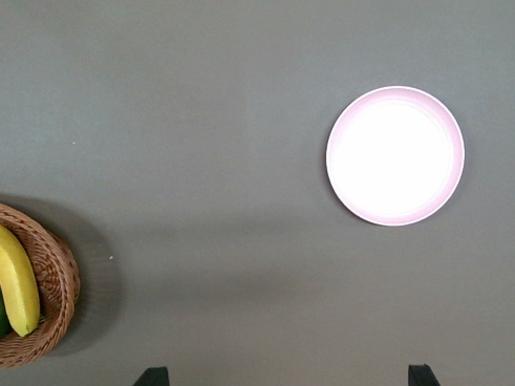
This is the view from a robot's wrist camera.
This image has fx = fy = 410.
Prompt: Width of the pink plate please. Answer in centimetres. Roughly is fine. Write 'unknown' for anything that's not in the picture.
Response: 20 cm.

Prompt: Where in the image do you see the banana, and how far from the camera (in centimetres)? Write 'unknown' for anything that's not in the picture.
Response: (12, 276), 57 cm

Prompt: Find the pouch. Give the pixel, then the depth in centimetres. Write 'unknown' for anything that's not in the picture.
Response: unknown

